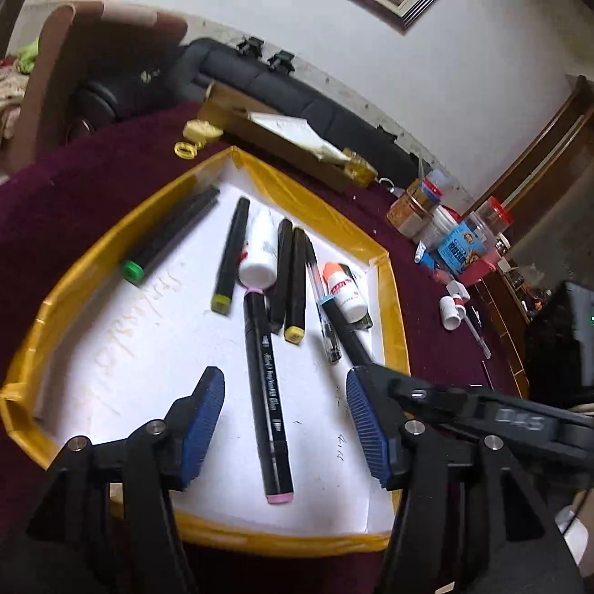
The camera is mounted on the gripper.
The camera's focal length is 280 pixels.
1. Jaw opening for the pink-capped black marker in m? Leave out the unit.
0.016
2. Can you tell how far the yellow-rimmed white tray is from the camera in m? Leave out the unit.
0.282
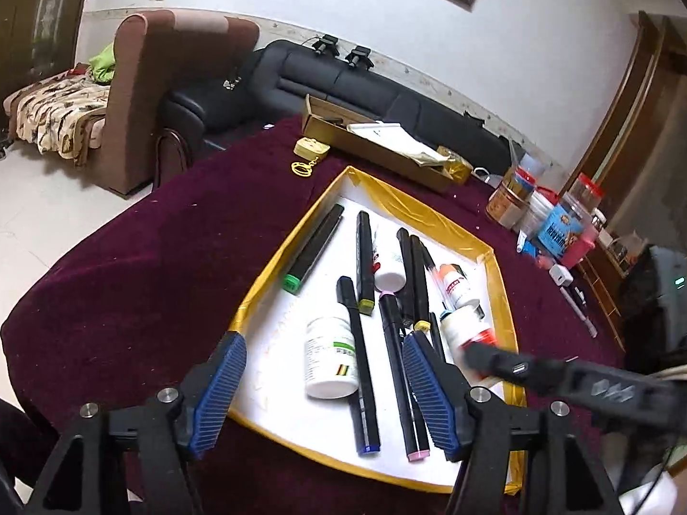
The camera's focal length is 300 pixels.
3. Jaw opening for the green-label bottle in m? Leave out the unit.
0.030
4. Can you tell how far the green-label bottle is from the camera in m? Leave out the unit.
0.164
